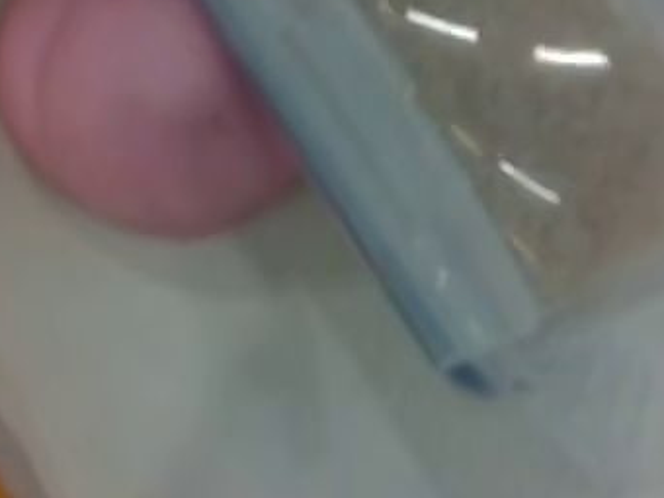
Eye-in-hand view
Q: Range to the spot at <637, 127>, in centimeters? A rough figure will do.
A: 23 centimeters.
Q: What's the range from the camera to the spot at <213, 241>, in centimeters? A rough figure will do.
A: 27 centimeters.
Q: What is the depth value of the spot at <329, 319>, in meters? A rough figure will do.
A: 0.28 meters.
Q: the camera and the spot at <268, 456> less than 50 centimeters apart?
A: Yes.
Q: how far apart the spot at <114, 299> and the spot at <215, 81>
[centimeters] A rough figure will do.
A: 7 centimeters.
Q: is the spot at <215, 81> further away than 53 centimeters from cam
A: No.
